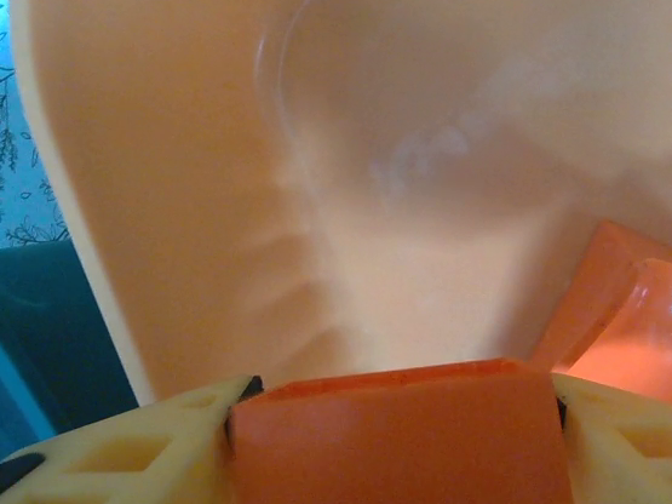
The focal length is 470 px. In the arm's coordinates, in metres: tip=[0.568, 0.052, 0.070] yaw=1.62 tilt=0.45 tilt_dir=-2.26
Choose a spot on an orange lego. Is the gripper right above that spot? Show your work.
Orange lego: at (400, 442)
Spot straight below the gripper: (397, 396)
Gap right in the image ≈ 0.010 m
Gap up in the image ≈ 0.008 m (as if seen from straight overhead; perspective puts the point's pixel below the landing spot)
Image right, in the arm's axes = (cos(yaw), sin(yaw)) = (cos(1.62), sin(1.62)) = (-0.049, 0.999)
Image up, in the arm's axes = (-sin(yaw), cos(yaw)) = (-0.999, -0.049)
Move = gap right × image right + gap up × image up = 0.010 × (-0.049, 0.999) + 0.008 × (-0.999, -0.049) = (-0.008, 0.010) m
Goal = tip + move = (0.568, 0.052) + (-0.008, 0.010) = (0.560, 0.062) m
Length of the move = √((-0.008)² + 0.010²) = 0.013 m
Lined up (within 0.02 m)? 0.013 < 0.02, so yes
